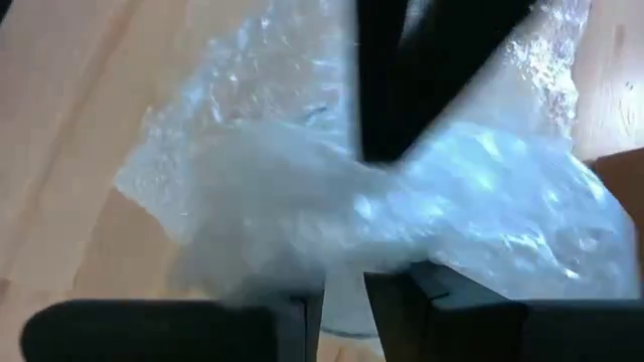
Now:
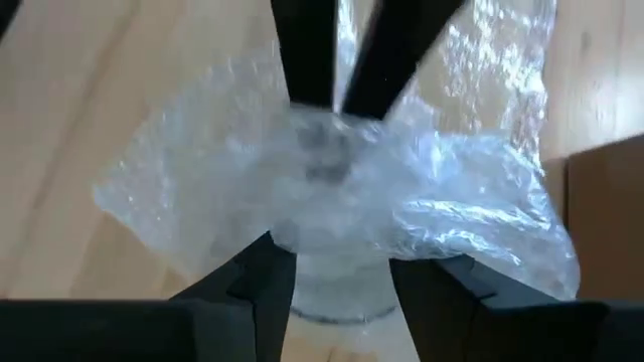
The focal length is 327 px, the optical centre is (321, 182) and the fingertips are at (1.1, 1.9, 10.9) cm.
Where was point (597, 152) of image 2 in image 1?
[627, 156]
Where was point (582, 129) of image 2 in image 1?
[609, 132]
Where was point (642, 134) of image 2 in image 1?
out of view
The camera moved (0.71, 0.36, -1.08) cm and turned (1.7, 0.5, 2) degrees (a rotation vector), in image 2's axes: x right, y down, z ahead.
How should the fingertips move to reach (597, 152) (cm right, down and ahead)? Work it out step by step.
Match in image 1: (627, 156)
Lens distortion: small
With the camera's turn undone = (627, 156) rotated by (-1.7, -0.5, -2) degrees = (620, 155)
Parallax in x = 620 − 597 = 23 px
Pixels from centre = 620 − 321 = 299 px
Depth = (focal length × move right − pixels from centre × move ahead) / parallax = (327 × 0.71 − 299 × (-1.08)) / 23 = (232.17 − (-322.92)) / 23 = 555.09 / 23 = 24.1 cm
Right of the camera ≈ 20.6 cm
Down from the camera ≈ -2.3 cm
Offset = (right, down, depth) − fingertips = (20.6, -2.3, 24.1) − (1.1, 1.9, 10.9) = (19.5, -4.2, 13.2) cm
If I closed now, would that point be between the fingertips? no
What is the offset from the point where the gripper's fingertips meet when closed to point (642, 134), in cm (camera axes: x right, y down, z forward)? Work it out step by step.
Match in image 1: out of view, so can't triangulate
Depth ≈ 21.4 cm
Right of the camera ≈ 21.2 cm
Down from the camera ≈ -3.2 cm
Offset = (right, down, depth) − fingertips = (21.2, -3.2, 21.4) − (1.1, 1.9, 10.9) = (20.1, -5.1, 10.5) cm
If I closed now, would that point be between the fingertips? no
